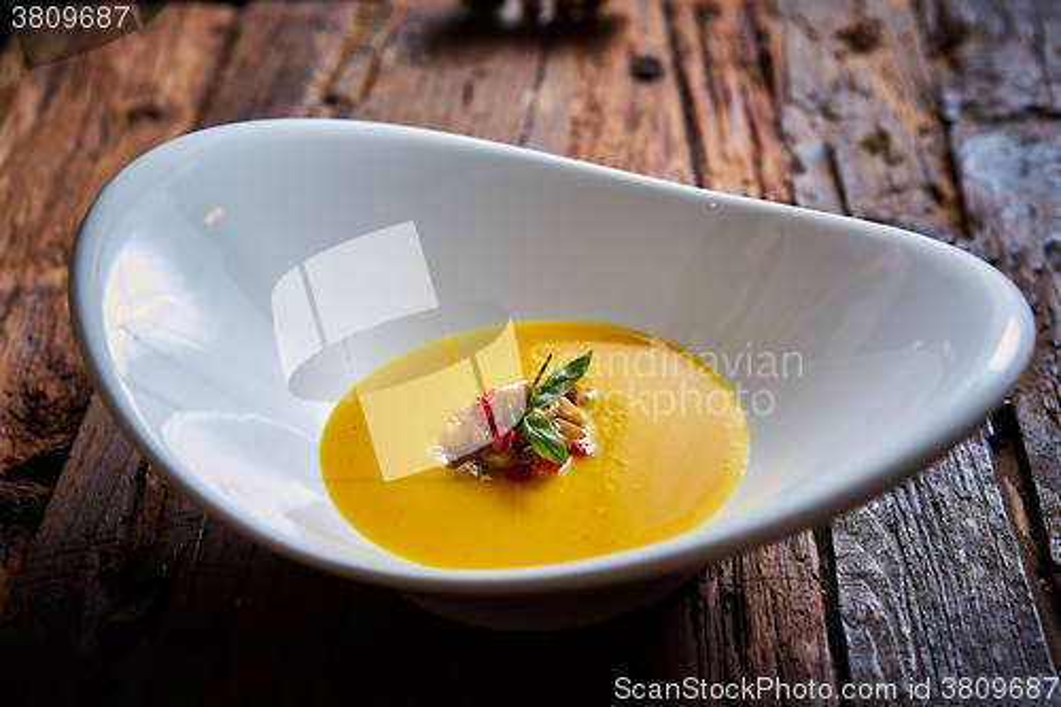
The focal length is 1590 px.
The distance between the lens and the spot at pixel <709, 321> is 49.6 centimeters.
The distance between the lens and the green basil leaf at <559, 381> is 45.5 centimeters.
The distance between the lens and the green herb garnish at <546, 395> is 45.1 centimeters.
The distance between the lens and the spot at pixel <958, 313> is 41.3 centimeters.
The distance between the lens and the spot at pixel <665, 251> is 50.5 centimeters.
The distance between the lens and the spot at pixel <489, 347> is 50.7 centimeters.
